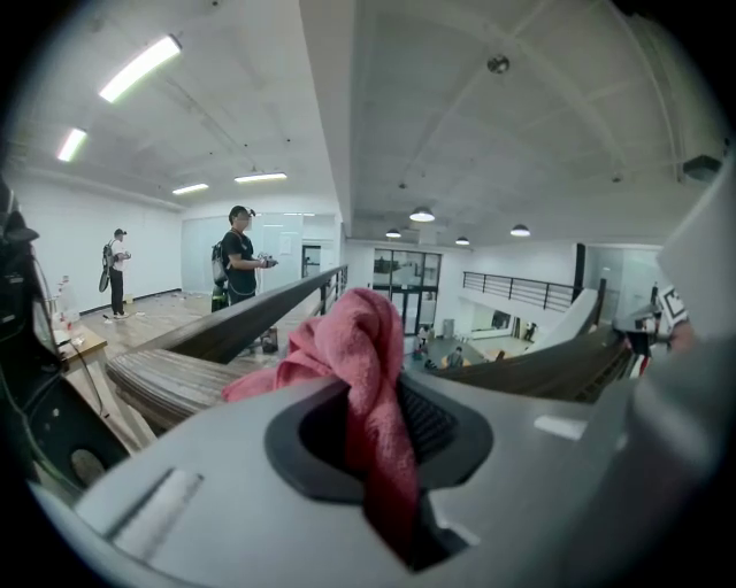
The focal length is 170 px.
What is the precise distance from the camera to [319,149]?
10.341 feet

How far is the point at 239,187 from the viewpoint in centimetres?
380.3

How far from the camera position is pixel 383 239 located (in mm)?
7354

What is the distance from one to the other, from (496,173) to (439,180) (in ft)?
4.919

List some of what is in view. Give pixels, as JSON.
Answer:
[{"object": "white ceiling", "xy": [484, 138]}]

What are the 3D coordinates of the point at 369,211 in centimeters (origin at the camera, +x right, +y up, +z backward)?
(4.2, 291.4, -668.9)

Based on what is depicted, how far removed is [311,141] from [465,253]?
26.469 feet

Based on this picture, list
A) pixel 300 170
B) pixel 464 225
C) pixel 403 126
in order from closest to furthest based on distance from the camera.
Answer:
pixel 403 126 → pixel 300 170 → pixel 464 225

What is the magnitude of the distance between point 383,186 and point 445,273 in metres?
5.394

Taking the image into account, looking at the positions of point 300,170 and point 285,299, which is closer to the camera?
point 285,299

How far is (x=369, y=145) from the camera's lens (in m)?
3.013

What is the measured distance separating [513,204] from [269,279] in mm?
7826

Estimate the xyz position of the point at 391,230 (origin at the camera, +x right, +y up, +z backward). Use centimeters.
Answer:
(81.5, 190.0, -594.9)

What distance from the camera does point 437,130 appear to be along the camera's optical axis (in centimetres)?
240.0

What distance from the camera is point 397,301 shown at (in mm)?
8222

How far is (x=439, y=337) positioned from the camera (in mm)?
8422

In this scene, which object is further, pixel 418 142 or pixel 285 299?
pixel 418 142

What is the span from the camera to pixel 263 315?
35.3 cm
